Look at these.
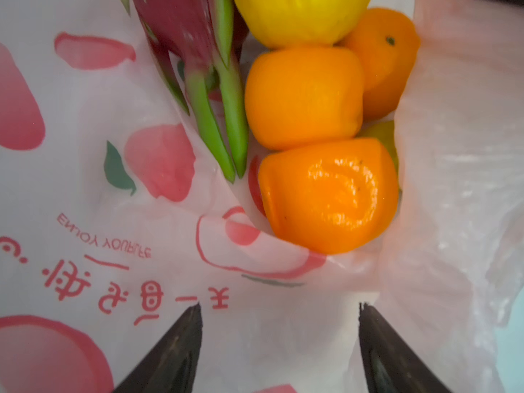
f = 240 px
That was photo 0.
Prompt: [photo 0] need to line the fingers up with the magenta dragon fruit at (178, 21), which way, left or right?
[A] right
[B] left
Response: [B] left

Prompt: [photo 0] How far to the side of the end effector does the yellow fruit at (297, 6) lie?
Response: 7 mm right

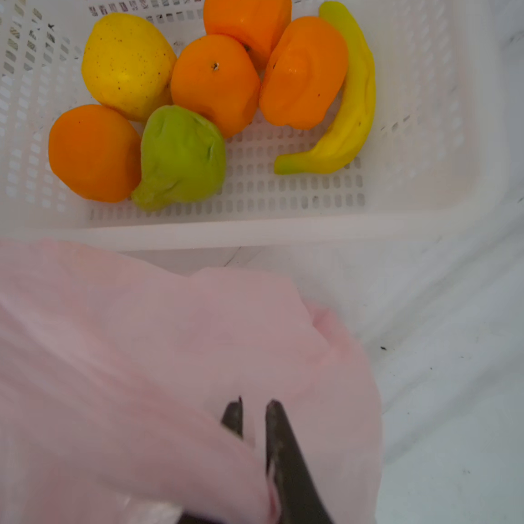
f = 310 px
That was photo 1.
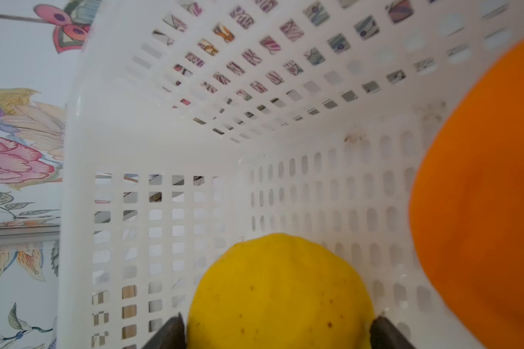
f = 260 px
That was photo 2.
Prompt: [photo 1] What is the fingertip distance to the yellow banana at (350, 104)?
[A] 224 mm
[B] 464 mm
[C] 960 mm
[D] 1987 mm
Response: [A] 224 mm

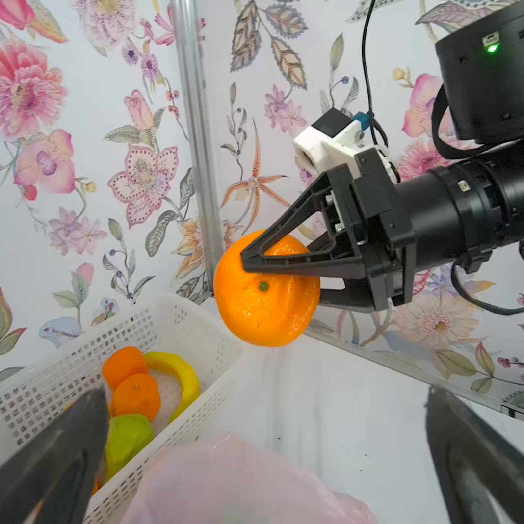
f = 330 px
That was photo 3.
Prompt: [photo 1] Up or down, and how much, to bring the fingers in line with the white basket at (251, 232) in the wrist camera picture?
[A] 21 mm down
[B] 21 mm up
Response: [B] 21 mm up

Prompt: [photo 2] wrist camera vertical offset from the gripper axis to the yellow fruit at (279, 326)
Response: 18 mm up

